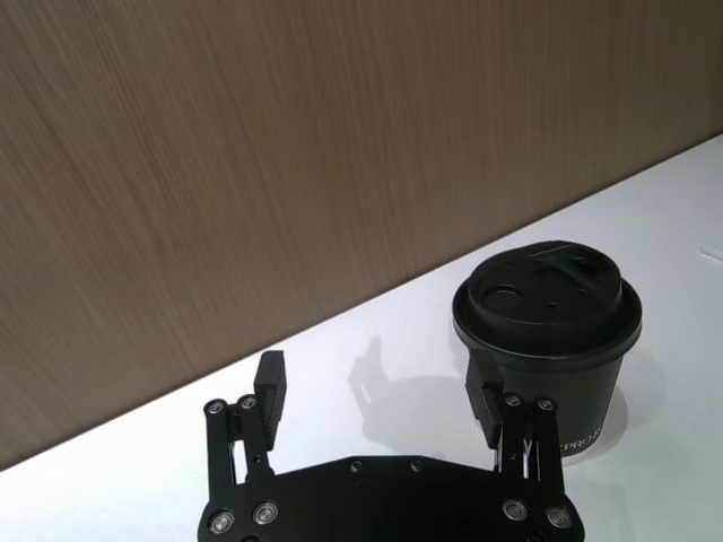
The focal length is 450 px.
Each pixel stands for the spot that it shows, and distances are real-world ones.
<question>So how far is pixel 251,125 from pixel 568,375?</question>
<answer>268 mm</answer>
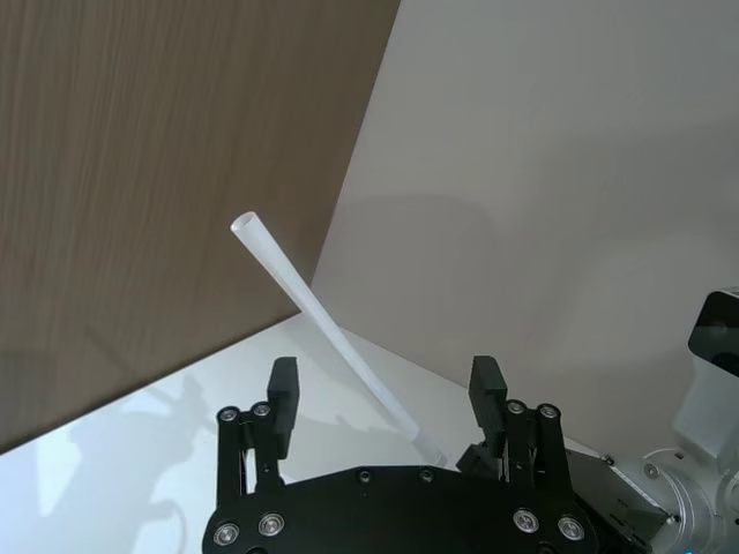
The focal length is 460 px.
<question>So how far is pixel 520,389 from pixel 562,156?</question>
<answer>346 mm</answer>
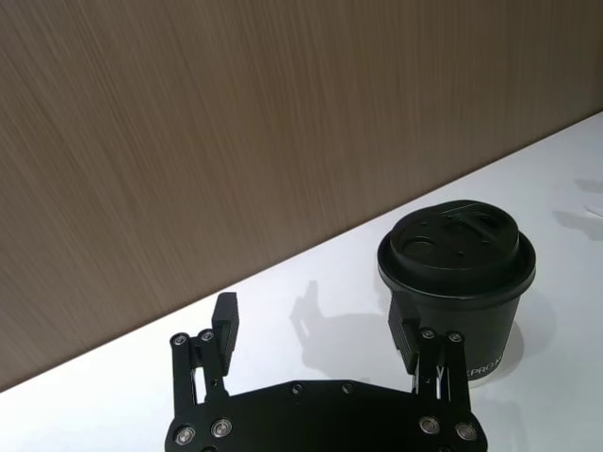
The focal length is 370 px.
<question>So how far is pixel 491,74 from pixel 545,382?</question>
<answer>385 mm</answer>
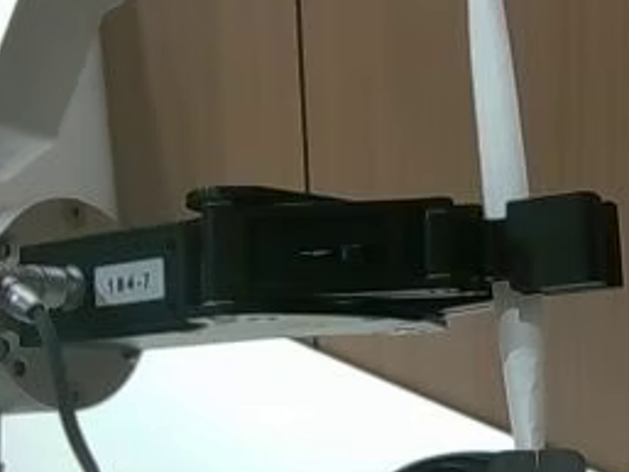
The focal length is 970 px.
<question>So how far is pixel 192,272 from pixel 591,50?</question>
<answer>350 mm</answer>
